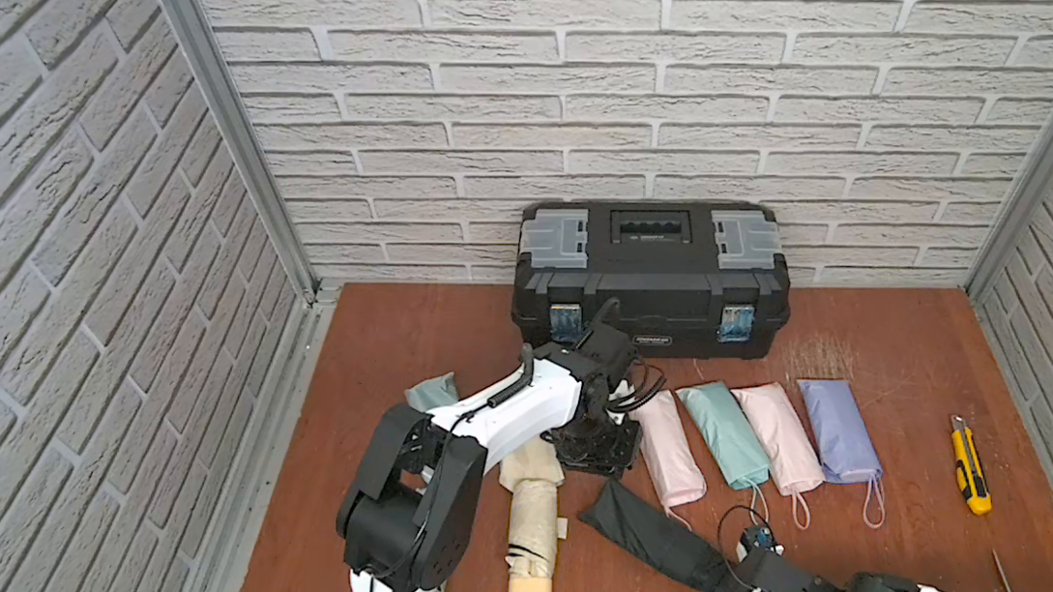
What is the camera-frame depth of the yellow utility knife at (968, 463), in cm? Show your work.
True size: about 15.8 cm
Edges: (953, 412), (982, 514)
Size in the image = sqrt((982 - 953)^2 + (514 - 412)^2) = 106 px
Focal length: about 700 px
Distance from the camera = focal length * true size / size in the image = 700 * 15.8 / 106 = 104.3 cm
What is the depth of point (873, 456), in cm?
99.3
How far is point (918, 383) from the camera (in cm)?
110.9
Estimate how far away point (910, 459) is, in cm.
102.0
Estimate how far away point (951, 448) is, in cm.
102.8
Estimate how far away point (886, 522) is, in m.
0.959
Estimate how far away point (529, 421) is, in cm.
64.5
